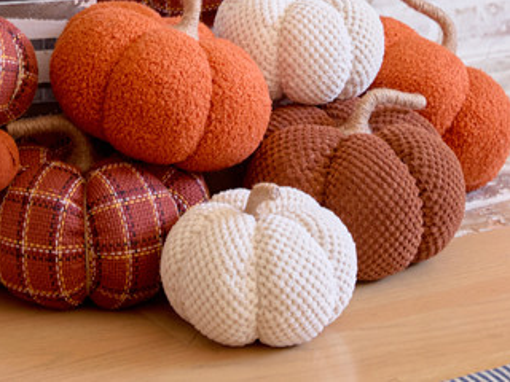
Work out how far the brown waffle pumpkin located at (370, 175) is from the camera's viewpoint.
5.9 feet.
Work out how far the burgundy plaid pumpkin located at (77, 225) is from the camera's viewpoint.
5.8 feet.
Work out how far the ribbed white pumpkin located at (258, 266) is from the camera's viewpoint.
5.5 feet.
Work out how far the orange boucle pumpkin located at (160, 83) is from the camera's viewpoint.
5.8 feet.
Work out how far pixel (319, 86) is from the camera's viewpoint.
6.3 feet.
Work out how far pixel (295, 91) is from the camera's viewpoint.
6.3 feet.
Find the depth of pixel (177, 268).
The depth is 5.7 feet.
